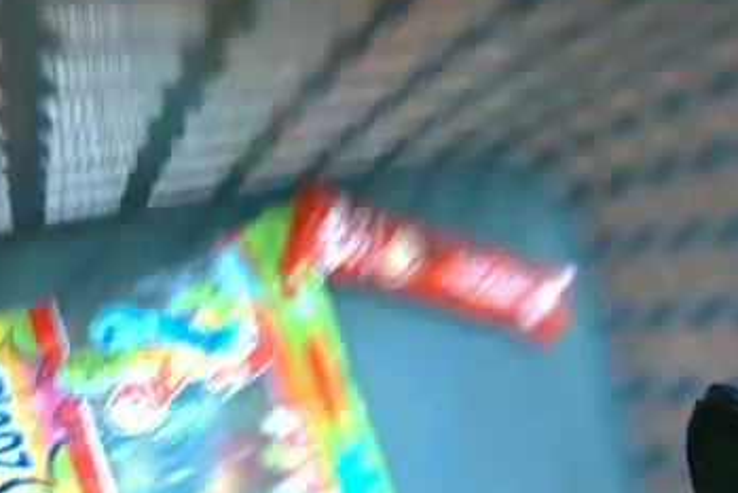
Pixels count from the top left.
[request] How far does the red sachet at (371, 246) sit from the gripper fingertips, in meters?
[reply] The Euclidean distance from the gripper fingertips to the red sachet is 0.21 meters.
